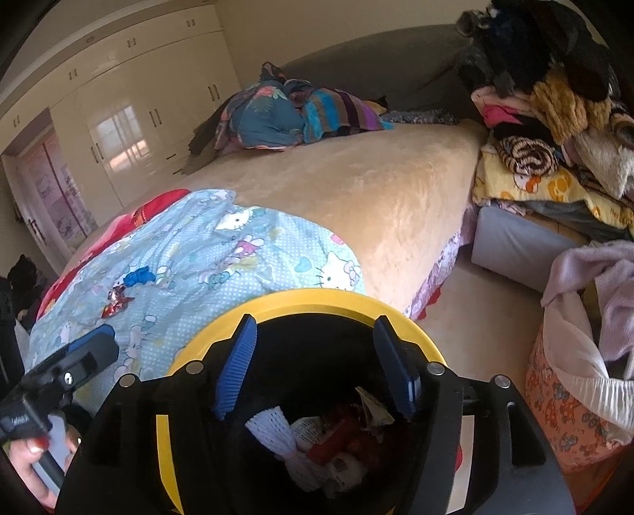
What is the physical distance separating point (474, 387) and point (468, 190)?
2.606ft

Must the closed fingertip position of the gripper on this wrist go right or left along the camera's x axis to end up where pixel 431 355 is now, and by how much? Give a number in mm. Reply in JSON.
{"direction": "right", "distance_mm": 89}

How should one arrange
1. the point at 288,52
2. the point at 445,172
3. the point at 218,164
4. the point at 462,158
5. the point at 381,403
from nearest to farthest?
the point at 381,403 → the point at 445,172 → the point at 462,158 → the point at 218,164 → the point at 288,52

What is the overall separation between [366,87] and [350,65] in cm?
22.0

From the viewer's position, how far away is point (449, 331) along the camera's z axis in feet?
2.158

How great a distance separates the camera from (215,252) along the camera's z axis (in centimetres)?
39.4

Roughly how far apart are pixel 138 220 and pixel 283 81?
59.04 inches

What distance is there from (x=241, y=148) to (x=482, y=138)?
4.697 ft

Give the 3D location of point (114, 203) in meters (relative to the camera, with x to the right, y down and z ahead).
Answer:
(-2.315, -0.652, 2.030)

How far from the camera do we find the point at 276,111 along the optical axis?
971 millimetres

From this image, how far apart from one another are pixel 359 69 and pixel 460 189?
1192 millimetres

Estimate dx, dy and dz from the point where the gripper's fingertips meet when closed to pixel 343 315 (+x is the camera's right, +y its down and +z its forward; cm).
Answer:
(2.7, 2.0, 11.2)

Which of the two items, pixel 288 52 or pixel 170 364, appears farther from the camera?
pixel 288 52

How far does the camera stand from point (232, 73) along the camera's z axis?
91.88 inches

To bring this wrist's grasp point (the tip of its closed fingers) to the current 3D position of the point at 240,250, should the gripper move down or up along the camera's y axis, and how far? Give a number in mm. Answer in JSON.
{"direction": "up", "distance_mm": 52}

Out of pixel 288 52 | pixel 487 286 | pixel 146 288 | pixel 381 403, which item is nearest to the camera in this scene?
pixel 381 403

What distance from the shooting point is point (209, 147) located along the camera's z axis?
145.9cm

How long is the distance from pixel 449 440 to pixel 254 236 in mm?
383

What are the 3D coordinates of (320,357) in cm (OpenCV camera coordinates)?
(0.6, 12.2, 28.8)

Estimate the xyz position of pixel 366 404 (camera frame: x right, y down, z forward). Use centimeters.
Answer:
(7.1, 20.1, 29.1)

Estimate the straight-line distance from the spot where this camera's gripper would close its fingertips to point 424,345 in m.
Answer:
0.102

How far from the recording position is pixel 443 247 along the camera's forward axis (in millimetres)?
634

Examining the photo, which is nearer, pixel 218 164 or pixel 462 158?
pixel 462 158

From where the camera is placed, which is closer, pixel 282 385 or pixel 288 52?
pixel 282 385

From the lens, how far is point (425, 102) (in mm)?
1041

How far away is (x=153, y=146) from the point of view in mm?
2135

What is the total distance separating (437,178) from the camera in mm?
536
